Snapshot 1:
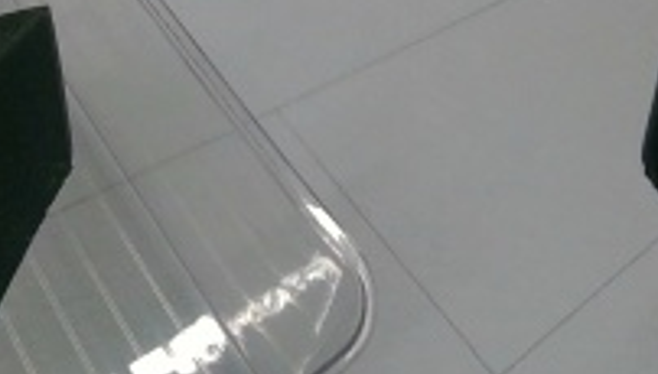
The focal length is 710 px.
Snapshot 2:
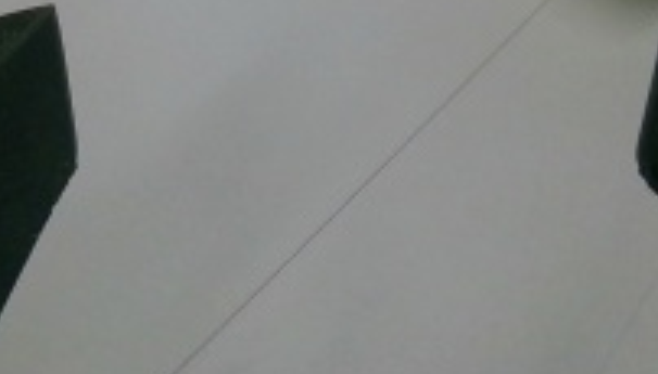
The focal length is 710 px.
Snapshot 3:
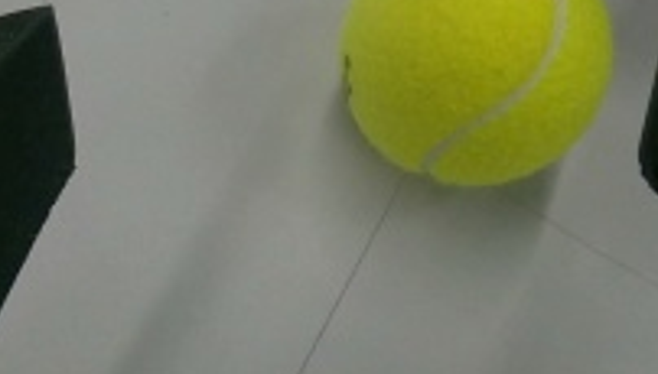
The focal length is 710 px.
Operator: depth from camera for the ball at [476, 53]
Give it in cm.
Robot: approx. 14.7 centimeters
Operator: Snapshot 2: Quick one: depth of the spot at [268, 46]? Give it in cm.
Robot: approx. 25.2 centimeters
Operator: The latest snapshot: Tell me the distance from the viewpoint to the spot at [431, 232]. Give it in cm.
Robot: approx. 19.4 centimeters
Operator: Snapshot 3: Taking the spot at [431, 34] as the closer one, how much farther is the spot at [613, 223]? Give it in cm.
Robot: approx. 6.1 centimeters
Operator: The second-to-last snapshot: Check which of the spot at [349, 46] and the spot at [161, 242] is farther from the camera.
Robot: the spot at [349, 46]
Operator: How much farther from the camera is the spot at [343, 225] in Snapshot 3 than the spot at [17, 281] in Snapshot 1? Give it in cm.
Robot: 3.1 centimeters
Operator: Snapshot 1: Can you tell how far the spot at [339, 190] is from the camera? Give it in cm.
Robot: approx. 18.9 centimeters
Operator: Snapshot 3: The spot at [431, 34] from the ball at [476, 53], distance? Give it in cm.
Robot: approx. 1.0 centimeters
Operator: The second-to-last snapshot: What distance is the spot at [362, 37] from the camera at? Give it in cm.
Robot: approx. 26.3 centimeters
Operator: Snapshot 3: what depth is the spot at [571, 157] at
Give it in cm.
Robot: approx. 21.4 centimeters
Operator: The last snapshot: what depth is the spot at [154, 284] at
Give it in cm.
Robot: approx. 17.2 centimeters
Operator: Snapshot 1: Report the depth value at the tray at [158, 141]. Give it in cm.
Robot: approx. 18.6 centimeters
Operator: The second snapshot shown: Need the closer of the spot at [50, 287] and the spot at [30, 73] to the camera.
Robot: the spot at [30, 73]
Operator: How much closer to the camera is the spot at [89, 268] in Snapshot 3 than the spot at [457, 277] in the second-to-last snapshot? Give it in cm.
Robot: 5.8 centimeters
